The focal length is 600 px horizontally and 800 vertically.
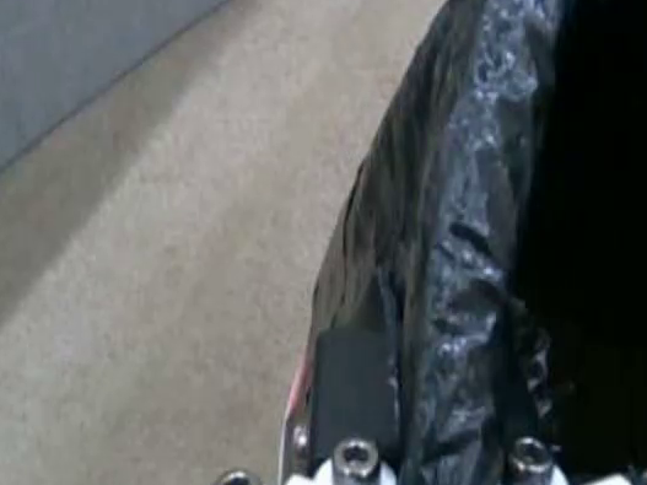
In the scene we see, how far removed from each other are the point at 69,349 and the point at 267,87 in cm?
29.5

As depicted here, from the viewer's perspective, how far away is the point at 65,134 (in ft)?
2.006

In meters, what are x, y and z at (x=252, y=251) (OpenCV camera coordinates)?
(-0.065, 0.007, 0.559)

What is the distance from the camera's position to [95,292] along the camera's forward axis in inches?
20.73

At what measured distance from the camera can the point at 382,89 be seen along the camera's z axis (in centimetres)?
67.3

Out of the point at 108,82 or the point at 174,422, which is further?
the point at 108,82

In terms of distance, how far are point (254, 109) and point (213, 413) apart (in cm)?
26.8

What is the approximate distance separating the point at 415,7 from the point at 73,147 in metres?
0.413

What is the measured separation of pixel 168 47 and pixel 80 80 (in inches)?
4.33

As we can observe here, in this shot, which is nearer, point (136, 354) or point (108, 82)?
point (136, 354)

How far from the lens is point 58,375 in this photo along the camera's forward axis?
0.487 m

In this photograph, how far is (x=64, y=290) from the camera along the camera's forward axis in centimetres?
52.6

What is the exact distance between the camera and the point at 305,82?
2.204 ft

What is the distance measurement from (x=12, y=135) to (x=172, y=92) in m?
0.157

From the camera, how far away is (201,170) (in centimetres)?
60.1

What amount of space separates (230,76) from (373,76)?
15.8cm

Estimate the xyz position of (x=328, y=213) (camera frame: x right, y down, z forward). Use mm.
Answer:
(6, -20, 582)

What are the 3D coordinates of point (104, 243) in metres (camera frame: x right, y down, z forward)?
(-0.198, 0.002, 0.553)

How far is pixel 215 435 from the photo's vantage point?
1.541 ft

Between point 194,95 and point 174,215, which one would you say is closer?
point 174,215

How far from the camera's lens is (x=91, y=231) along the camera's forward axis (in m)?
0.558

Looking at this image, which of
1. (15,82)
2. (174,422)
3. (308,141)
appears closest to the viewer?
(174,422)

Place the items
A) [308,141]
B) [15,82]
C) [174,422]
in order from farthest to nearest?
[308,141], [15,82], [174,422]
